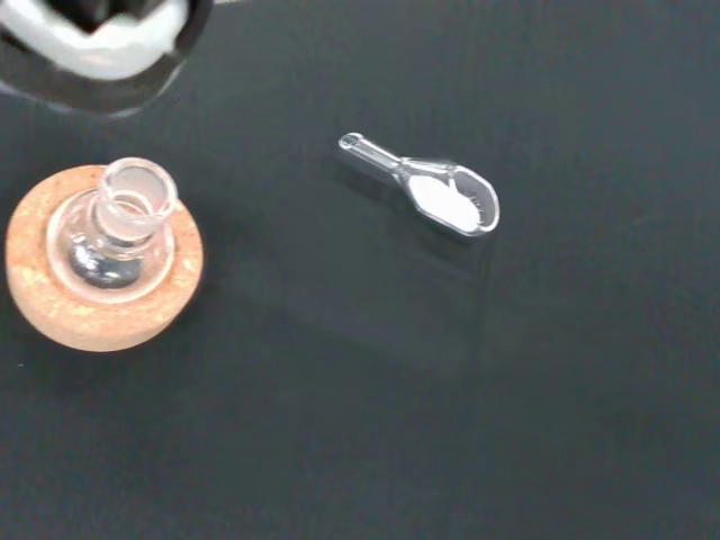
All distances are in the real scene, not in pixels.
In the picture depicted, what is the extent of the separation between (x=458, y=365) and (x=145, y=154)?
20.3 centimetres

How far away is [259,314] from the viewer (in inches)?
13.68

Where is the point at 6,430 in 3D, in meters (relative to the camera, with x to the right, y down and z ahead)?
(-0.146, 0.066, 0.285)

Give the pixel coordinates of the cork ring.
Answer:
(101, 311)

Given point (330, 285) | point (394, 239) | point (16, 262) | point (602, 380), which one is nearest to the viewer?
point (16, 262)

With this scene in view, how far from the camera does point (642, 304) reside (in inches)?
18.58

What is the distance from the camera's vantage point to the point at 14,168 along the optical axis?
0.317 m

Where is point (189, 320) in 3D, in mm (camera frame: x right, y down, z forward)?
(-84, 24, 331)

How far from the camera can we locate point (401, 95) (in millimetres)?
433

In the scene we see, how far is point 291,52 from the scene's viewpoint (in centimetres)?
40.5

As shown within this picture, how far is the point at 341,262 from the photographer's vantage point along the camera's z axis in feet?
1.238

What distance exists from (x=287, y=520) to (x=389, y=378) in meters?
0.090

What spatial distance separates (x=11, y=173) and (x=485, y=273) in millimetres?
261

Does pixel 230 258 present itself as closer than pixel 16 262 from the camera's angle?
No

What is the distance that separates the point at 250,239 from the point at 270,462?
113 millimetres

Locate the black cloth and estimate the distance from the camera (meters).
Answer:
(473, 405), 0.387 meters

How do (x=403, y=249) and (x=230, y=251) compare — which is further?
(x=403, y=249)

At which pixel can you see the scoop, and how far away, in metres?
(433,195), 0.409 metres

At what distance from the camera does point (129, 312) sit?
0.958 feet

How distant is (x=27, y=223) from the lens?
0.283 meters

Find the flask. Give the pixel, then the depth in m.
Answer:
(117, 219), 0.251 m
